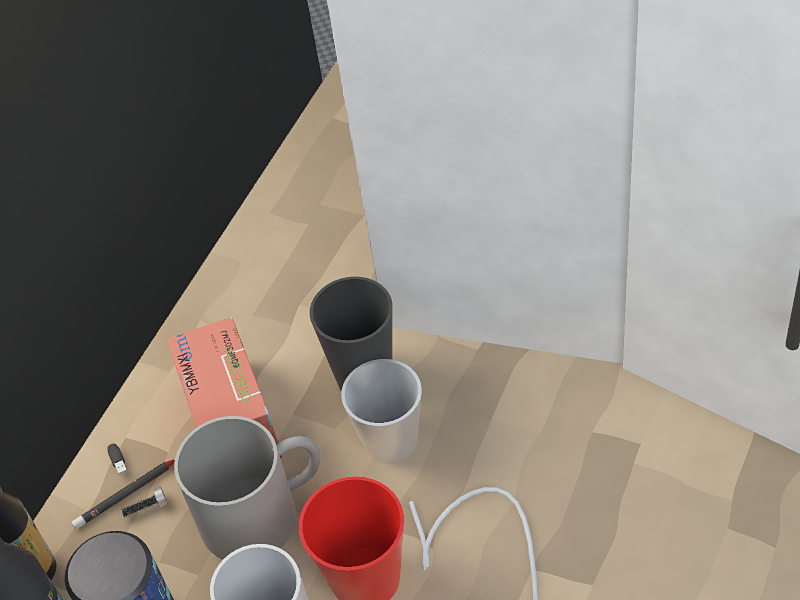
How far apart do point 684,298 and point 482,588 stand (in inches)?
12.20

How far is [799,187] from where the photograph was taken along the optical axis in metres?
1.067

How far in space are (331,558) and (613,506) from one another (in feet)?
0.851

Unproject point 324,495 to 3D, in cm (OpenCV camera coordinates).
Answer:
(-6.5, 16.7, 122.9)

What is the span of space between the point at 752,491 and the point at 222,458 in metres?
0.483

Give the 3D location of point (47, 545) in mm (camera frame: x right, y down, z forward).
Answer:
(-321, 223, 1306)

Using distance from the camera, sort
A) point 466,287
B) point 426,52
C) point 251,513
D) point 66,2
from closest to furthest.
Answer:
1. point 426,52
2. point 251,513
3. point 466,287
4. point 66,2

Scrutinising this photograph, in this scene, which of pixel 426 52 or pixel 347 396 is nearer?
pixel 426 52

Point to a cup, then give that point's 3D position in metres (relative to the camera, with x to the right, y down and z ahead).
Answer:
[383,402], at (-0.016, 0.097, 1.363)

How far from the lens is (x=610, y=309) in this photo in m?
1.334

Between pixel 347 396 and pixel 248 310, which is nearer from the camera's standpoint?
pixel 347 396

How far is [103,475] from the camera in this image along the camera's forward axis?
1.375 metres

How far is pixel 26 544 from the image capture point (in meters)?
1.254

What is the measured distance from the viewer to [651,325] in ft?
4.294

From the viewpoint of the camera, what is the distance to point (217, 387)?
1.331 metres

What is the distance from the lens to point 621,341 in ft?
4.490

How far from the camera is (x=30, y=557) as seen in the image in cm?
115.7

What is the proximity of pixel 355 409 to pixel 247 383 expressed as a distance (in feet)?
0.338
